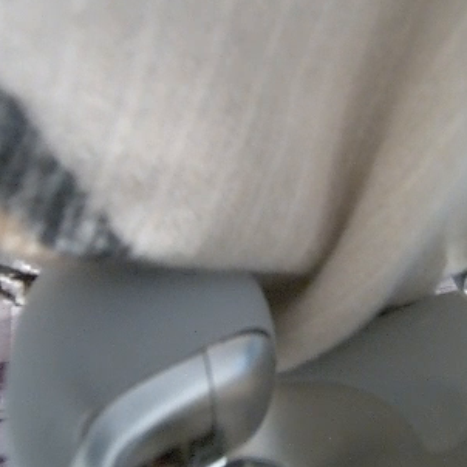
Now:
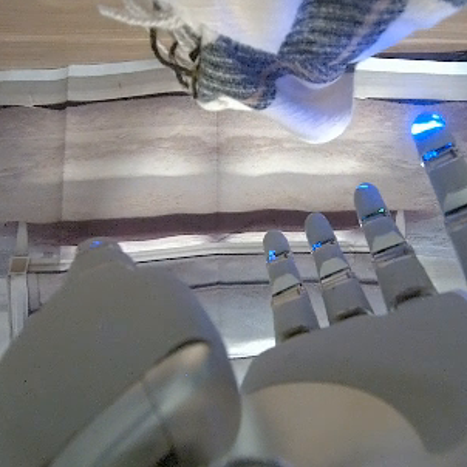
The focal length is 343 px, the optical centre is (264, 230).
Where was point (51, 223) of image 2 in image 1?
out of view
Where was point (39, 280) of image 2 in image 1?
out of view
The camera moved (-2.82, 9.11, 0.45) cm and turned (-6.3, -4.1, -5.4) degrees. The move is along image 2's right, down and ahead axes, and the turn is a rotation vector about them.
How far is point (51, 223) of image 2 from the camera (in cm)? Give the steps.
In image 1: out of view, so can't triangulate
Depth ~ 50.4 cm
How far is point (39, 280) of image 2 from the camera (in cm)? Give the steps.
In image 1: out of view, so can't triangulate
Depth ~ 49.6 cm
